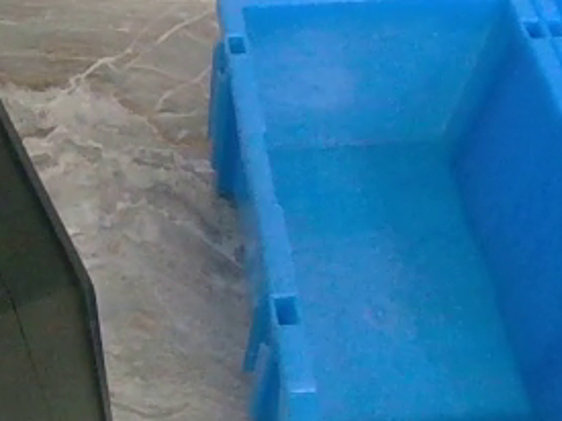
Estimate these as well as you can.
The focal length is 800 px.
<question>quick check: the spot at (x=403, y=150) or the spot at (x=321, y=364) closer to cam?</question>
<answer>the spot at (x=321, y=364)</answer>
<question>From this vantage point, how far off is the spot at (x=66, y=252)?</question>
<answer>about 22.2 cm</answer>
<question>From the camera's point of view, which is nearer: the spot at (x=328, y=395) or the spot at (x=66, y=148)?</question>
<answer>the spot at (x=328, y=395)</answer>
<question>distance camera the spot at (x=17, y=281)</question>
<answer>about 21.8 cm</answer>
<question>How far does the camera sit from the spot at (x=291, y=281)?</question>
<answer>about 30.3 cm</answer>
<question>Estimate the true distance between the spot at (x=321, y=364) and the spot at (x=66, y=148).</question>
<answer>about 19.4 cm</answer>
